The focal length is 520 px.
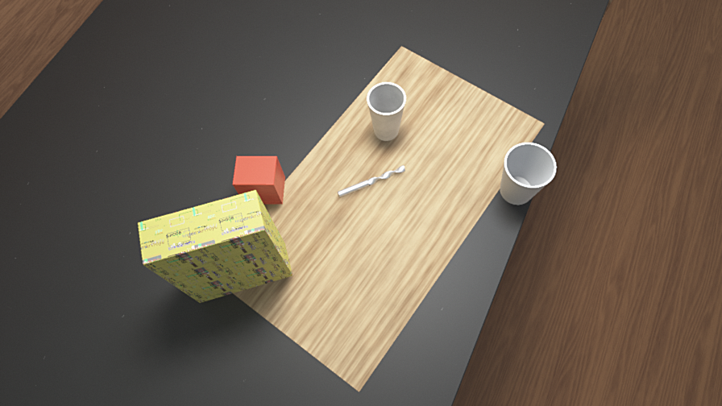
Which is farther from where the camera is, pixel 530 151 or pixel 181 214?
pixel 530 151

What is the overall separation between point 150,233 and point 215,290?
0.186 meters

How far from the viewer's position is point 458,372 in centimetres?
79.3

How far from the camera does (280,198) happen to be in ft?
2.956

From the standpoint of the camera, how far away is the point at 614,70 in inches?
79.20

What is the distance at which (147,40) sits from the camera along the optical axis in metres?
1.083

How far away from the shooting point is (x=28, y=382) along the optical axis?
816mm

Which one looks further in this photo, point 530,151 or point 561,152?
point 561,152

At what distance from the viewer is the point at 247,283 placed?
32.79 inches

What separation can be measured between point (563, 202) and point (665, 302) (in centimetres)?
44.4

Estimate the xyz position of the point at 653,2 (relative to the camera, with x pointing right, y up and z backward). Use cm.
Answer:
(121.4, 83.3, -213.8)

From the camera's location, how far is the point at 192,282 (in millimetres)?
759

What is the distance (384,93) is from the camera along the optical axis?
2.986 ft

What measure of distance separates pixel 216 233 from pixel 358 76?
1.626 feet

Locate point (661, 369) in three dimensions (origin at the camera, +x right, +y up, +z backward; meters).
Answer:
(0.914, -0.507, -1.571)

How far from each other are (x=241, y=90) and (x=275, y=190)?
273mm

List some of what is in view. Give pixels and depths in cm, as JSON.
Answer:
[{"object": "box", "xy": [216, 247], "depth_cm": 67.0}, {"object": "cup", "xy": [386, 103], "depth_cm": 93.3}]

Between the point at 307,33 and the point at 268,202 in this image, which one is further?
the point at 307,33
